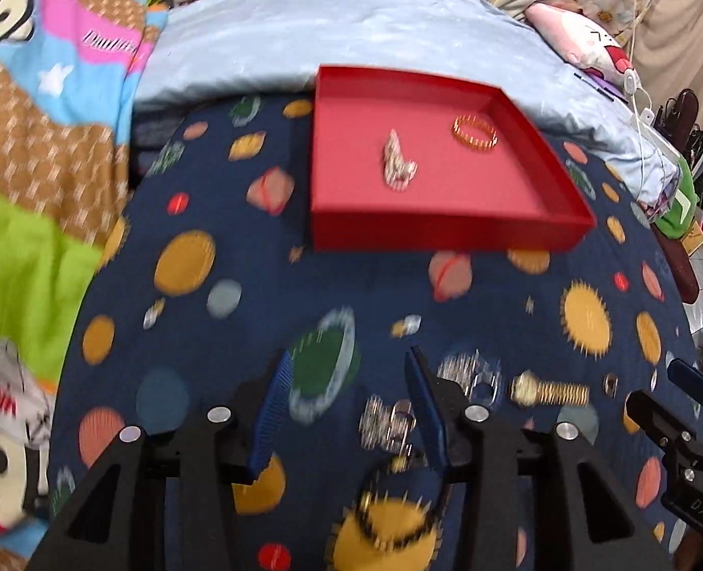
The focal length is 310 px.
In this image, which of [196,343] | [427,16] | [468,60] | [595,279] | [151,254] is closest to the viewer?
[196,343]

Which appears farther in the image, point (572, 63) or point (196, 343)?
point (572, 63)

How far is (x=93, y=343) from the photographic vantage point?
0.177 meters

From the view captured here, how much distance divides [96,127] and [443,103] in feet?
1.444

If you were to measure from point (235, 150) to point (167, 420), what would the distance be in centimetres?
25.7

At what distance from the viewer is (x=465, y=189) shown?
280mm

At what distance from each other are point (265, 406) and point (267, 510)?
4.57 inches

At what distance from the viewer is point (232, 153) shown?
0.932 ft

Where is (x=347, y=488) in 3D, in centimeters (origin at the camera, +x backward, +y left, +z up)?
(-15.6, 0.2, -11.9)

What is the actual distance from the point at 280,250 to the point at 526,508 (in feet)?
0.855

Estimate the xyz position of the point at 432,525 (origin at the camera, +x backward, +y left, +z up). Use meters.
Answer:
(-0.145, -0.050, -0.147)

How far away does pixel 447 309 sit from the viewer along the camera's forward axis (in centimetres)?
21.6

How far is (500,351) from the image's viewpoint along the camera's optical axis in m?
0.203

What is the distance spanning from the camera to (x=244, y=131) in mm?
304

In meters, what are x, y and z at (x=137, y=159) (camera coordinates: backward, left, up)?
(-0.417, 0.368, 0.213)

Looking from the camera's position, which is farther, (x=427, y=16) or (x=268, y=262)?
(x=427, y=16)

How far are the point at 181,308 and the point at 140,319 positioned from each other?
0.036 m

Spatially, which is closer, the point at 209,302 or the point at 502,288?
the point at 209,302

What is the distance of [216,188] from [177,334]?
5.52 inches

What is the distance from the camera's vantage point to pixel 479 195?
0.913 feet

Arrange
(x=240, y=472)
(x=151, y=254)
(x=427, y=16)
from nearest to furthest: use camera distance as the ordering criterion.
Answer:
(x=240, y=472), (x=151, y=254), (x=427, y=16)

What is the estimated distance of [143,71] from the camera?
0.311 meters

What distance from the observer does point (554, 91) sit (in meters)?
0.408
